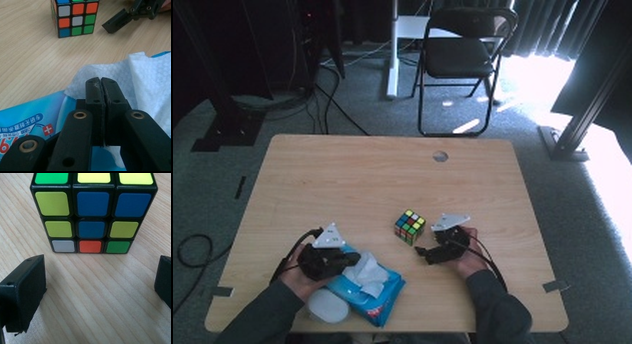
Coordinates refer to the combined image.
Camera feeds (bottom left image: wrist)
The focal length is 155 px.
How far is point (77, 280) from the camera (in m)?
0.104
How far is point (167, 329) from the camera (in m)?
0.090
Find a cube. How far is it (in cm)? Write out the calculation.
Position in the image: (93, 212)
Opposite edges: (39, 213), (146, 213)
Apparent span = 146 − 39 = 107 px
Physical span ≈ 5.3 cm
Depth = focal length × physical span ÷ apparent span = 155 × 5.3 ÷ 107 = 7.7 cm
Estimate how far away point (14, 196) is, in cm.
14.4
